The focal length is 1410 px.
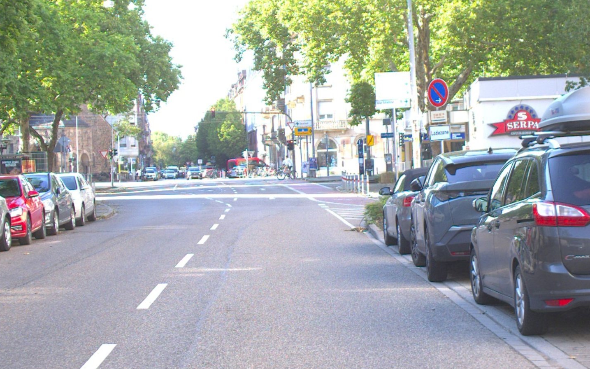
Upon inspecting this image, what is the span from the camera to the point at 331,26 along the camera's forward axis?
63357mm

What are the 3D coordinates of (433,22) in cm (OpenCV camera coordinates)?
(693, -808, 7070)

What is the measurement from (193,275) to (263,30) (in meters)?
54.2

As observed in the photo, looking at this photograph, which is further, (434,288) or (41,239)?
(41,239)

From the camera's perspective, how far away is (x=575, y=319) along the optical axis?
12.1 m

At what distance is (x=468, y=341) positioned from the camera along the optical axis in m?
12.1

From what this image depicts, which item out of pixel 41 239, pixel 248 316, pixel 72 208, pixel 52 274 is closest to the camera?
pixel 248 316

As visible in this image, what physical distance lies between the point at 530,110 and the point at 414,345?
44731 millimetres

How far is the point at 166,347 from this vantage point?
11698 mm

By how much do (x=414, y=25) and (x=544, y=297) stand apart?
5151 centimetres

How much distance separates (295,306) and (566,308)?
13.7 ft

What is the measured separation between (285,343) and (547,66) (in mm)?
58019

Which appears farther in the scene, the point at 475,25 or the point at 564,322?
the point at 475,25

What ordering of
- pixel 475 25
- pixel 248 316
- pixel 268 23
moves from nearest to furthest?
pixel 248 316, pixel 475 25, pixel 268 23

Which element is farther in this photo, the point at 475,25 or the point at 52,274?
the point at 475,25

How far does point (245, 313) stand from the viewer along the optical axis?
14.3 meters

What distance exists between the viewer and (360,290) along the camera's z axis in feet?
55.3

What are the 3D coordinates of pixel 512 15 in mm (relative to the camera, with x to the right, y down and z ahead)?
(9617, -7380, 62246)

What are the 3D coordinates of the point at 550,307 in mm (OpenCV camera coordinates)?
(2099, 1002, 11603)

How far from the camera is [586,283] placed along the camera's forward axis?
1154cm

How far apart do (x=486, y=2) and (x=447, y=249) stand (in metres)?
44.6

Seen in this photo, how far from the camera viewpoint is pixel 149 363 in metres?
10.8

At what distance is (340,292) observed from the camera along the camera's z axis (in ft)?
54.8
